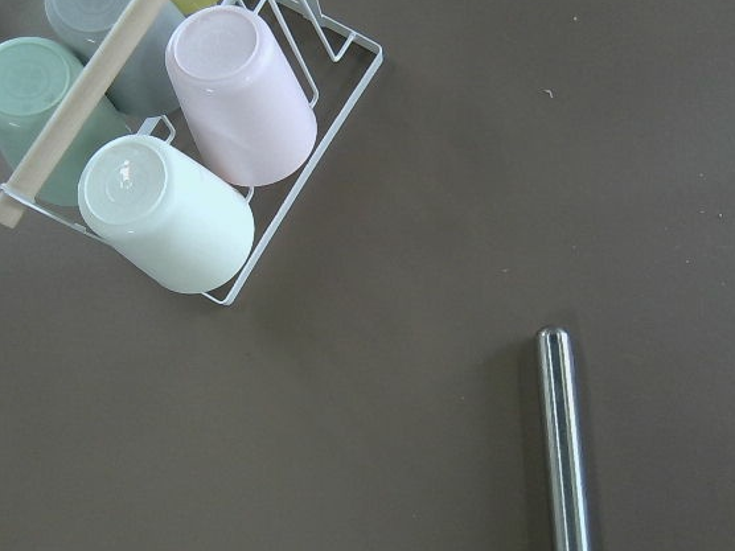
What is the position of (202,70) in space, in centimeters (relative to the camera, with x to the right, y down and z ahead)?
(-8.3, -10.4, 31.1)

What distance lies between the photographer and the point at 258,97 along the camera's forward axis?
0.32 meters

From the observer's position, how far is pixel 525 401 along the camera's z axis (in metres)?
0.43

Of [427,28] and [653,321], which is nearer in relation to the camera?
[653,321]

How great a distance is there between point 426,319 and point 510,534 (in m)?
0.16

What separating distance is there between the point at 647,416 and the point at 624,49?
10.67 inches

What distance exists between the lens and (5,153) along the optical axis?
33.0cm

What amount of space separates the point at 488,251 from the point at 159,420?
10.71 inches

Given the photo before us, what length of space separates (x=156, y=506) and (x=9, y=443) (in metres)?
0.12

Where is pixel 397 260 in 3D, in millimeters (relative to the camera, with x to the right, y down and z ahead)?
(22, -11, 456)

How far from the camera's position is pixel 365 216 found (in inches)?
18.21

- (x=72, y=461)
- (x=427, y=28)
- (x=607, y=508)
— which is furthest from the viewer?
(x=427, y=28)

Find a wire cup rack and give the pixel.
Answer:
(167, 119)

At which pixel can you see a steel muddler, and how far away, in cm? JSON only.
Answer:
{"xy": [567, 461], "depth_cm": 40.8}

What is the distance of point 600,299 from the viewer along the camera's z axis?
44.0 centimetres

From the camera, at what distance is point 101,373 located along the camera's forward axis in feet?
1.51

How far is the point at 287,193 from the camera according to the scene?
1.540 feet

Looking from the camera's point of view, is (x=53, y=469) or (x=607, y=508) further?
(x=53, y=469)

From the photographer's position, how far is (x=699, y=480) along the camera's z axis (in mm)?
415
